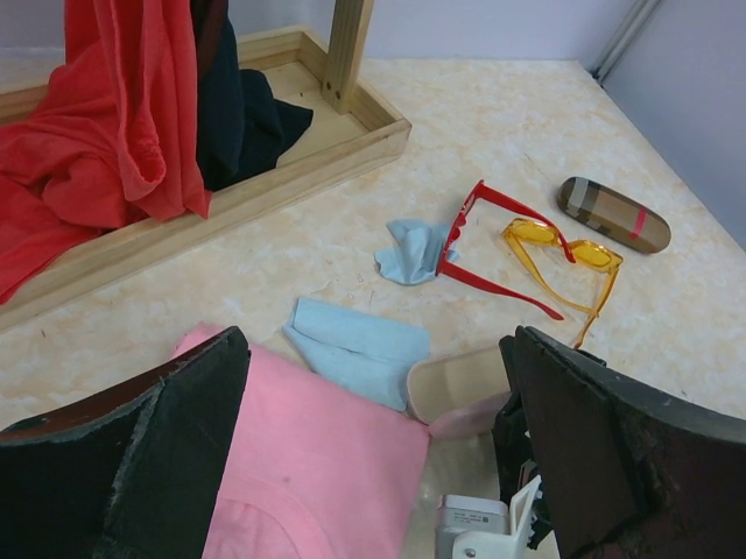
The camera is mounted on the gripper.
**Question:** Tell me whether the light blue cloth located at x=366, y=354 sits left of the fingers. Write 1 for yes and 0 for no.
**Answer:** 1

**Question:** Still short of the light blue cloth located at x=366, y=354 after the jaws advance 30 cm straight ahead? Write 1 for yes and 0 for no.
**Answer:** 0

